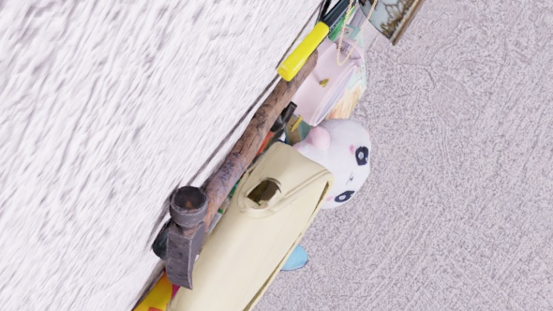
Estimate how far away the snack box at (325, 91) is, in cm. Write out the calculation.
Edges: (354, 26), (293, 142)
Real span ~ 20.2 cm
Span in the image = sqrt((354 - 293)**2 + (142 - 26)**2) = 131 px
Focal length ~ 860 px
Distance = focal length * real span / span in the image = 860 * 20.2 / 131 = 132.6 cm
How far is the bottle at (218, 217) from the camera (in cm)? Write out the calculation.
Edges: (238, 179), (202, 246)
Real span ~ 9.9 cm
Span in the image = sqrt((238 - 202)**2 + (246 - 179)**2) = 76 px
Distance = focal length * real span / span in the image = 860 * 9.9 / 76 = 112.0 cm
